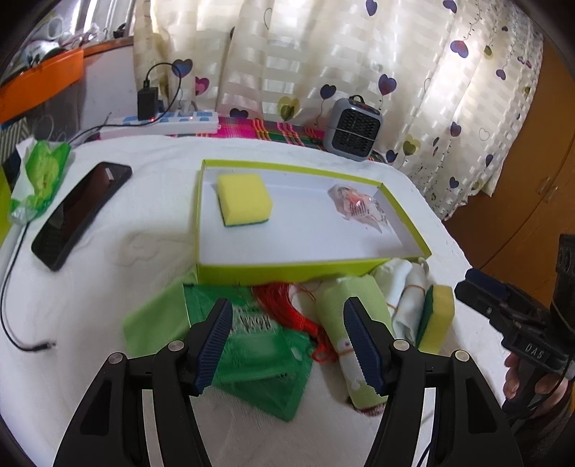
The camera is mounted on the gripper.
Question: Which way should the wrist shift in the image, right or left, to go from hovering above the power strip to hovering above the grey heater?
Answer: right

Question: Which would a tape measure from the camera show a bigger reading for, the grey heater or the yellow sponge?
Answer: the grey heater

Question: To centre the power strip in the frame, would a right or left pan of the camera help?
Answer: left

Question: To keep a tool well away from the yellow sponge, on which side of the grey heater should it wait, left or right in the image?
Answer: right

